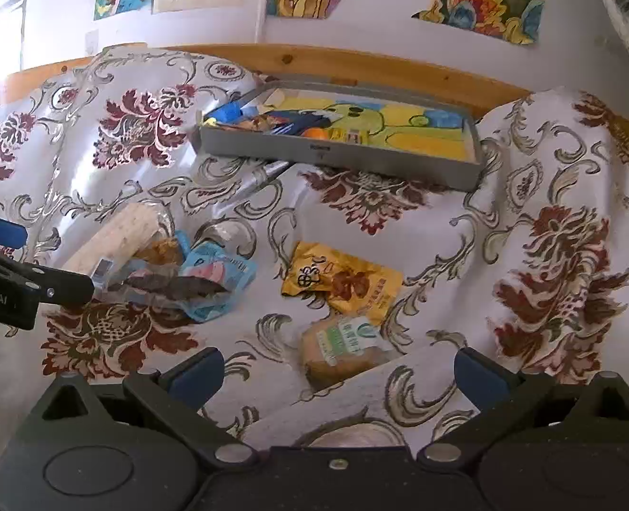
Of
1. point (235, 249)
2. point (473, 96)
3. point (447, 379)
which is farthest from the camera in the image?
point (473, 96)

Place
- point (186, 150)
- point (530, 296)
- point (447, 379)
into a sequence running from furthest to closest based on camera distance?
1. point (186, 150)
2. point (530, 296)
3. point (447, 379)

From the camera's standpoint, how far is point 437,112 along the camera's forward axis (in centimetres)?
55.0

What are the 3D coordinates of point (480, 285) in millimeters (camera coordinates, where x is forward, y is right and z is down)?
(293, 147, 26)

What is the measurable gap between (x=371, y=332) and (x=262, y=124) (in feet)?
1.154

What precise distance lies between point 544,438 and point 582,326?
0.189m

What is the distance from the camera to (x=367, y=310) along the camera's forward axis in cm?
29.1

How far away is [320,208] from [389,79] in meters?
0.343

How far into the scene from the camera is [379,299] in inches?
11.76

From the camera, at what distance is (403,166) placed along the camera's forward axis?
1.246 ft

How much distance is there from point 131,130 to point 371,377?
18.44 inches

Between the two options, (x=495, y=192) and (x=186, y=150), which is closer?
(x=495, y=192)

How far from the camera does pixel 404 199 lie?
0.358 meters

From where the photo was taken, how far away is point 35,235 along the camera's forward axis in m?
0.314

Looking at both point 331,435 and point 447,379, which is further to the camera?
point 447,379

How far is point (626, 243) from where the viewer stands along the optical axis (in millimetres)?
221

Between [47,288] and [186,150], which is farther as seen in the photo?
[186,150]

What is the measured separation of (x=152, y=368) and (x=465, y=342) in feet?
0.682

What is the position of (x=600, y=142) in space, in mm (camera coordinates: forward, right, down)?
(282, 310, -128)

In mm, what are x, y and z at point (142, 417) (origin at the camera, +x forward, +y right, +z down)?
(73, -43, 39)

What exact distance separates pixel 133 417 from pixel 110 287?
8.89 inches

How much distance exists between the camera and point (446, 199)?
0.367m

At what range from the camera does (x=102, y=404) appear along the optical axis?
65 mm
